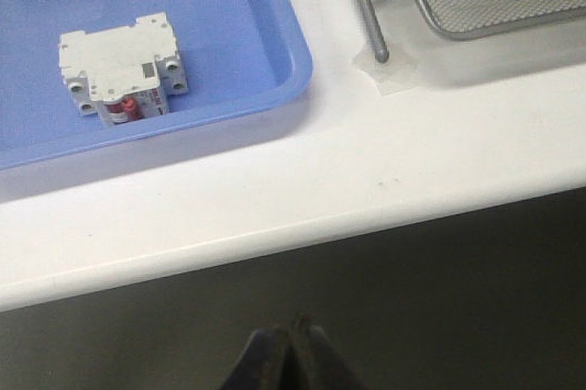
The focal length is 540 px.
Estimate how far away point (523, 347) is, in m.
1.035
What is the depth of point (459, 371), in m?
1.029
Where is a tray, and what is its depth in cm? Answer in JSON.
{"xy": [263, 60], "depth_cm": 39.9}
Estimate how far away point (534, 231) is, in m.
1.060
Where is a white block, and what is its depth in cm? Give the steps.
Position in the image: (118, 78)
Edges: (66, 85), (181, 59)
Apparent span = sqrt((181 - 66)**2 + (85 - 59)**2) = 118 px
Physical span ~ 7.6 cm
Distance = focal length * physical span / apparent span = 540 * 7.6 / 118 = 34.8 cm
